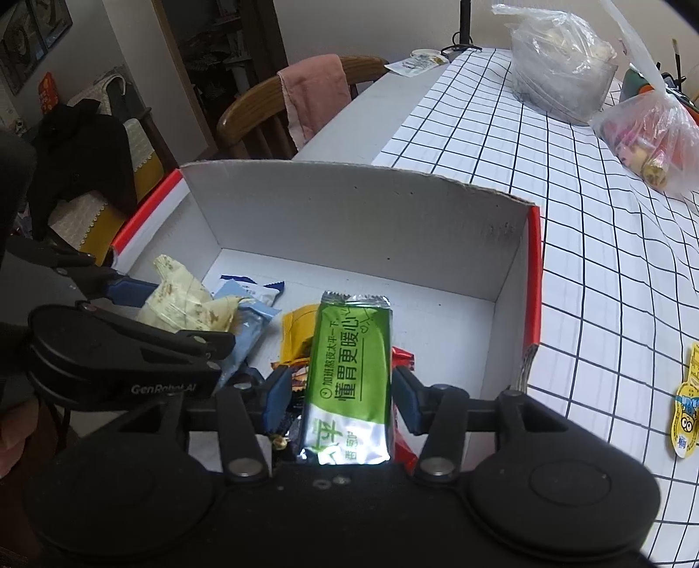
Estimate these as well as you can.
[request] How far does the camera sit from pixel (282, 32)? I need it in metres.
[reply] 0.824 metres
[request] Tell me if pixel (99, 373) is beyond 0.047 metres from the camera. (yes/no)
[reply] yes
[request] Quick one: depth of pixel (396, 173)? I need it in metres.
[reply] 0.188 metres
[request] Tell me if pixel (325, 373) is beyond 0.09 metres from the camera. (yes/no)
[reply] yes
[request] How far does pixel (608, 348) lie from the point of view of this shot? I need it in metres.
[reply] 0.207 metres
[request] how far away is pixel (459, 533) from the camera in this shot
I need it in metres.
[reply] 0.039 metres
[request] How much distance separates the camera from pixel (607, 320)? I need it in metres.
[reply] 0.221 metres
